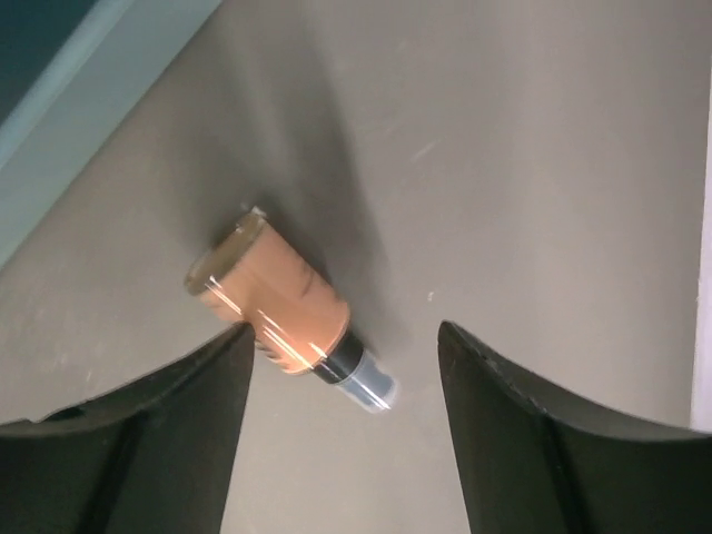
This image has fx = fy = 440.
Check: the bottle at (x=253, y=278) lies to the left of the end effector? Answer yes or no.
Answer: yes
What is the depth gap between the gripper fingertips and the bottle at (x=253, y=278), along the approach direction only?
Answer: around 0.012 m
